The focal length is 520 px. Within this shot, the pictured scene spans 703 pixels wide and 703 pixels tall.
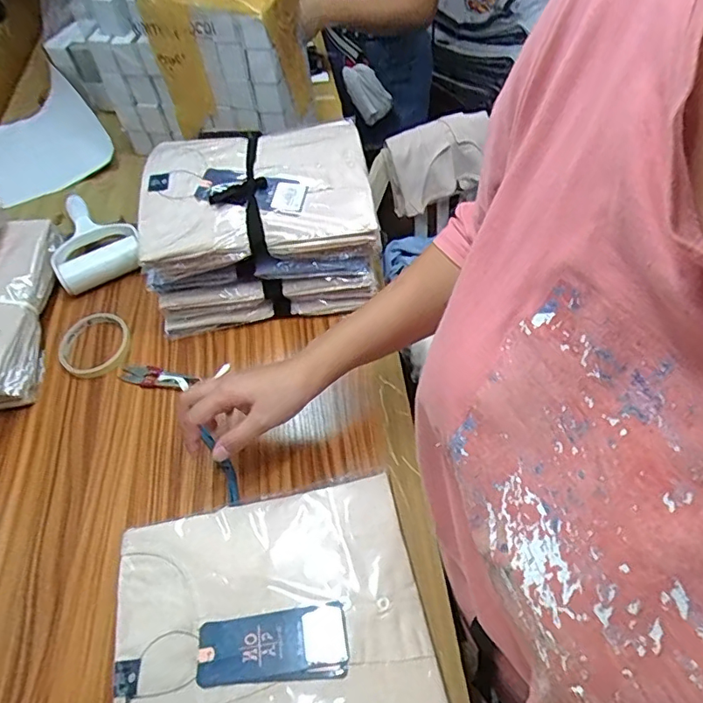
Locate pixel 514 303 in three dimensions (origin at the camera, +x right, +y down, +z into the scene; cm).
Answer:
(7.9, -2.3, 24.8)

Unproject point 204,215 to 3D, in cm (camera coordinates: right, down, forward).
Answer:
(-15.9, -14.7, 55.6)

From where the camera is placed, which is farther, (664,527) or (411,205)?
(411,205)

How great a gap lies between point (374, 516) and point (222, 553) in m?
0.14

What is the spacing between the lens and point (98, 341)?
2.060 ft

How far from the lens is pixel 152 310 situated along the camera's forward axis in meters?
0.66

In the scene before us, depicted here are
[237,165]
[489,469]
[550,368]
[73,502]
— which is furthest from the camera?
[237,165]

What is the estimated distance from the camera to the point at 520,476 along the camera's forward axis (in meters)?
0.25

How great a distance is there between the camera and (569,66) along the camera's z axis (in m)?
0.22

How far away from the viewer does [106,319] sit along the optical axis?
0.65 metres

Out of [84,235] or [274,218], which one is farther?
[84,235]

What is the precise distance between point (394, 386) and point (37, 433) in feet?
1.31

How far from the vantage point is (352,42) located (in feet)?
3.63

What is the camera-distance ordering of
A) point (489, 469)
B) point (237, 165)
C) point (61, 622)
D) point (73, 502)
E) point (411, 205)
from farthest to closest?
point (411, 205) > point (237, 165) > point (73, 502) > point (61, 622) > point (489, 469)

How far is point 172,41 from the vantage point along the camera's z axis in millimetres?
692

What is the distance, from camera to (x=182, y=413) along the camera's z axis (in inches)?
17.82

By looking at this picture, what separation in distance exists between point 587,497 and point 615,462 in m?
0.02

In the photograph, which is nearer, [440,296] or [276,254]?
[440,296]

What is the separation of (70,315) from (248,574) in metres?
0.41

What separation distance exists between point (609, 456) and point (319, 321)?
0.46 m

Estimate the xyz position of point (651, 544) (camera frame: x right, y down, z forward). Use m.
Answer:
(0.104, 0.067, 0.179)

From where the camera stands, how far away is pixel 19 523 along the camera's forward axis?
1.670 ft

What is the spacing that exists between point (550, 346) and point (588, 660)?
4.90 inches
